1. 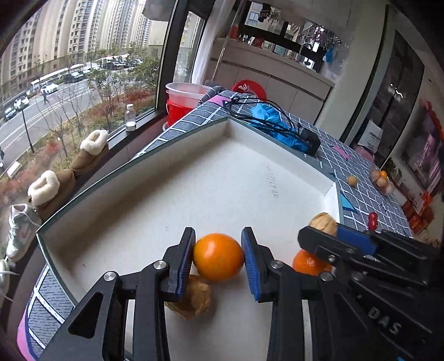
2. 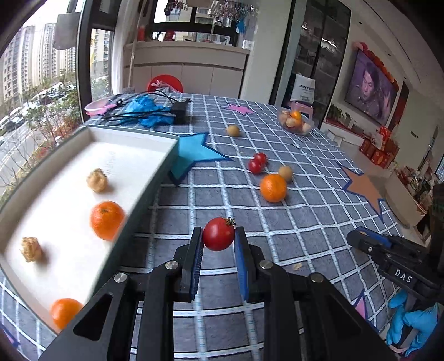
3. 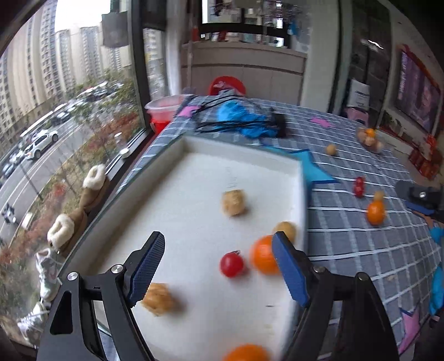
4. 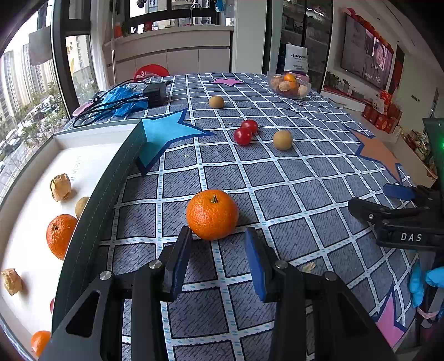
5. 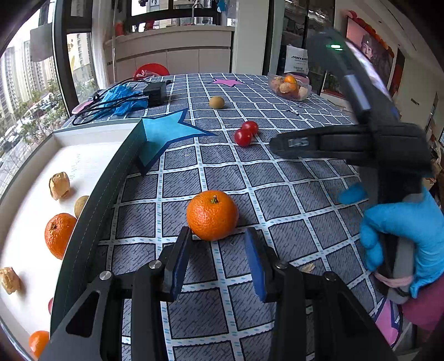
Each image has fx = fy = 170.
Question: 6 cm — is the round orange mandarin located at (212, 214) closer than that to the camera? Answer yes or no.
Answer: no

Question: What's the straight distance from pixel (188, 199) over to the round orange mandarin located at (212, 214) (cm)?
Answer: 4.8

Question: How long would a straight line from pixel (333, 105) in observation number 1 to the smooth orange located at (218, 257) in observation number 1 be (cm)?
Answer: 164.5

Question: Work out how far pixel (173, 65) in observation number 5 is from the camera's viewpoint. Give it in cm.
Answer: 115.6

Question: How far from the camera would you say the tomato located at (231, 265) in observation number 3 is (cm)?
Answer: 13.8

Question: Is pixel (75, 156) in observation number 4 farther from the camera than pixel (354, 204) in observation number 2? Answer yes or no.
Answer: no

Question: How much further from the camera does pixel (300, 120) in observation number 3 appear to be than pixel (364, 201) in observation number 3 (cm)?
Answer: 22.9

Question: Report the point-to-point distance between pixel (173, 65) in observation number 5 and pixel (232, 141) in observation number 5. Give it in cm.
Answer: 144.0

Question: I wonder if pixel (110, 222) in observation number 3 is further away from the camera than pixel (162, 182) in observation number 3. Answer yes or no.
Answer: no

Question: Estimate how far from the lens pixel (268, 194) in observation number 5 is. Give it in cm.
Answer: 15.5

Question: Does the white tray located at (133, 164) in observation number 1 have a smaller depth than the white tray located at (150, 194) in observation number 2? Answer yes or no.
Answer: yes

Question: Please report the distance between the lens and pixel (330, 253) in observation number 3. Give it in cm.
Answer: 16.2

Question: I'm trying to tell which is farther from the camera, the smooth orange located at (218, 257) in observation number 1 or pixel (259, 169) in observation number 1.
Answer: pixel (259, 169) in observation number 1

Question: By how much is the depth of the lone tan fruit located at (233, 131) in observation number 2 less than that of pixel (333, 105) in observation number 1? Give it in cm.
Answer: 77.9

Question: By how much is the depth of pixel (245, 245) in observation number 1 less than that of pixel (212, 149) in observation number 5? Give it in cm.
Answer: 9.4

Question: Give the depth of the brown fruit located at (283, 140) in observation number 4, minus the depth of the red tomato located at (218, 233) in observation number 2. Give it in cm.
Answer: 7.9

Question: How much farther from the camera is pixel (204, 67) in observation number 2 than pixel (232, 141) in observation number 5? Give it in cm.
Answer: 102.7

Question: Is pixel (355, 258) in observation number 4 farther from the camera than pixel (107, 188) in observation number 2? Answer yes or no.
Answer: no

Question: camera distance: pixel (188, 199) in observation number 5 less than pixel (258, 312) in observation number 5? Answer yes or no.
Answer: no

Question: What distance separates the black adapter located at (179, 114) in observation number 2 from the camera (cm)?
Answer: 34.0

